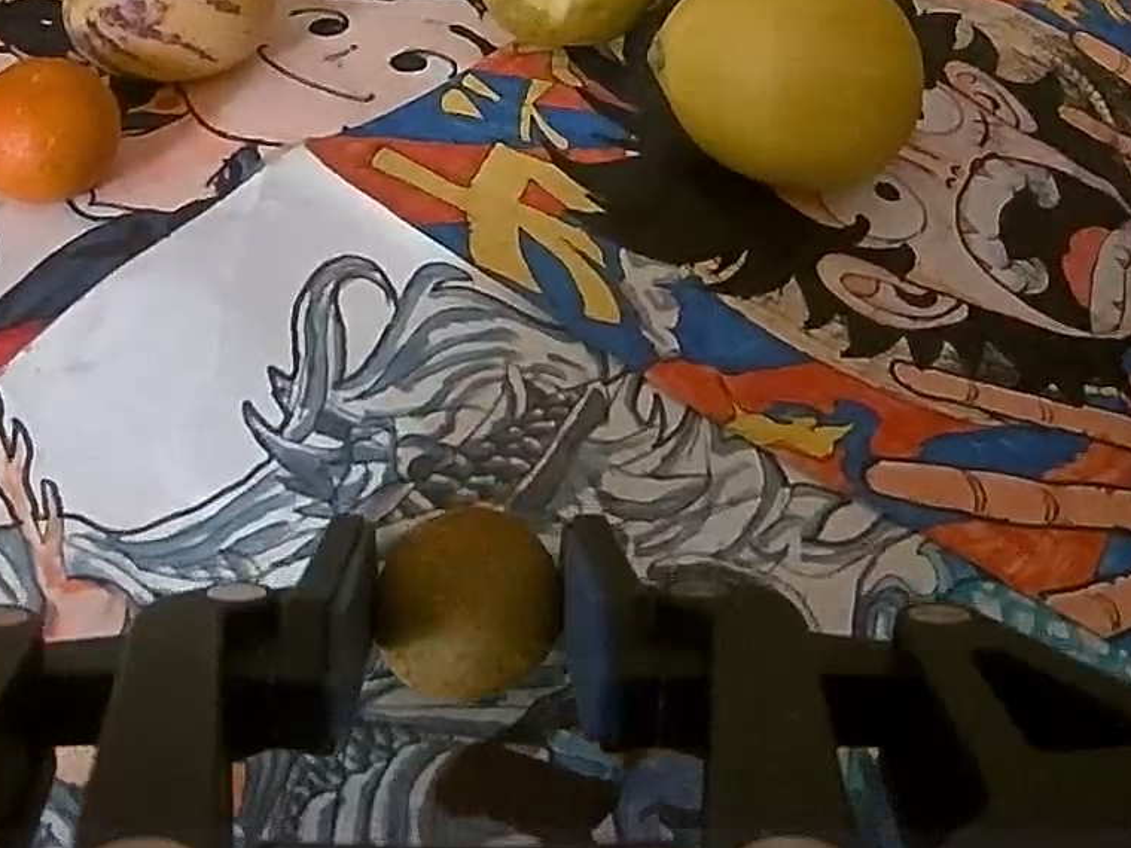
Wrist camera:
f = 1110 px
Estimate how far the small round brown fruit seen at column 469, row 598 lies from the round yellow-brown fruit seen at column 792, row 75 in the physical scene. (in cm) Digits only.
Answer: 14.5
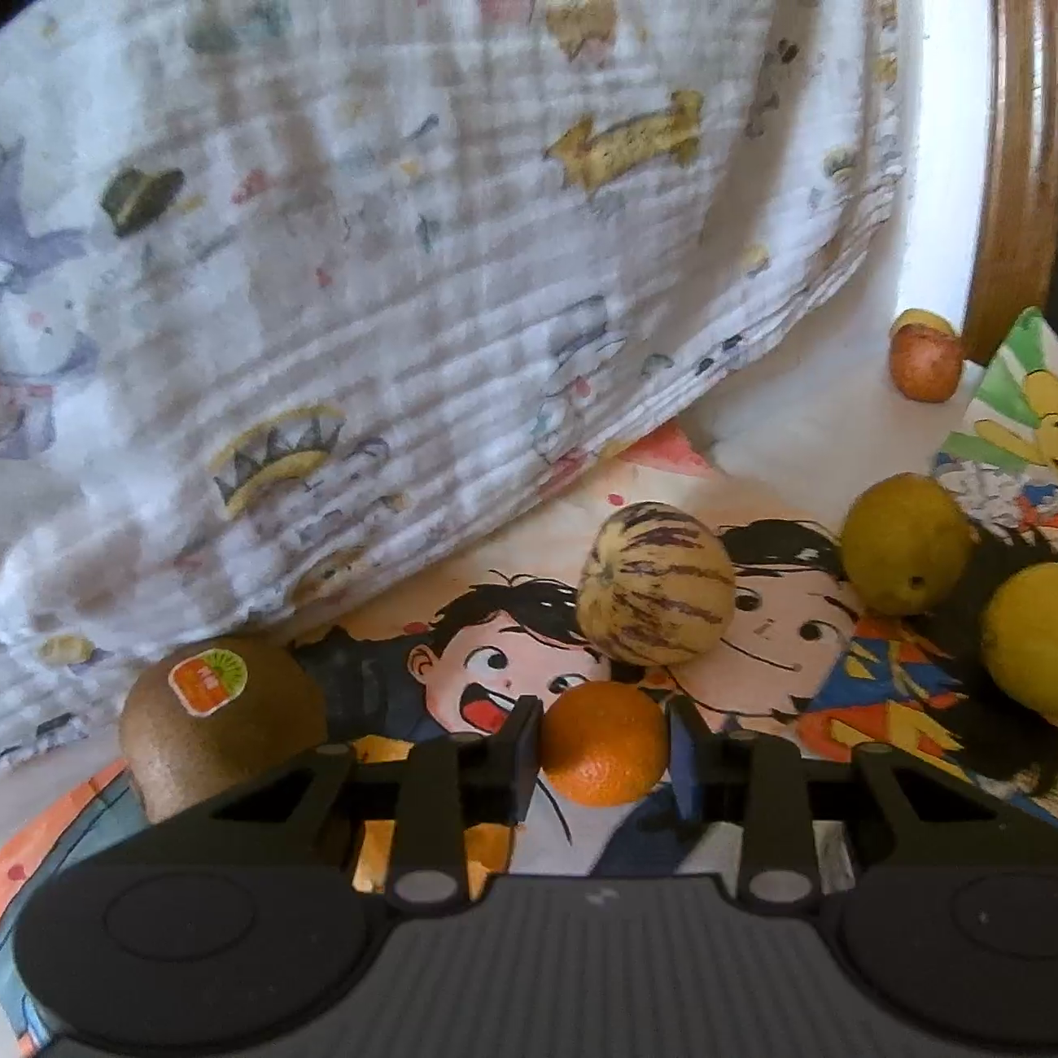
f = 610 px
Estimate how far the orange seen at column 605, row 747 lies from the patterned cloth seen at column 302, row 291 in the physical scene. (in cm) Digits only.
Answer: 12.7
